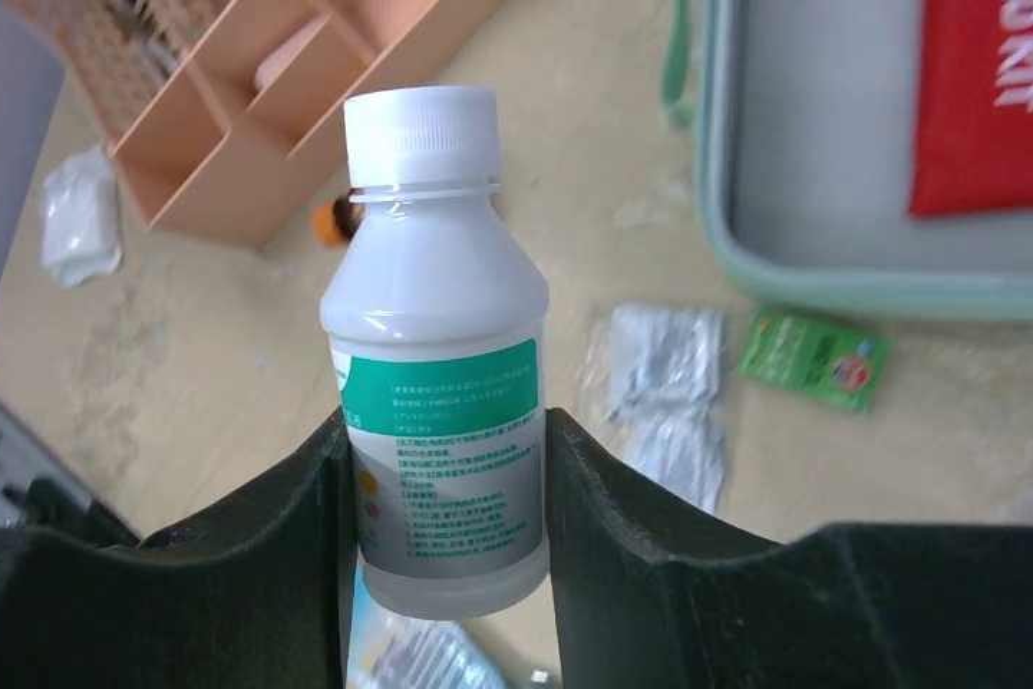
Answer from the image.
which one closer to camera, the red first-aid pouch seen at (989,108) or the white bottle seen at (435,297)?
the white bottle
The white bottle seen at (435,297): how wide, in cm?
My estimate is 4.0 cm.
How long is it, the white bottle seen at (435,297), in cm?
It's about 9.8 cm long.
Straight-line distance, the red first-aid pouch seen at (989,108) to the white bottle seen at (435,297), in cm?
The distance is about 26.7 cm.
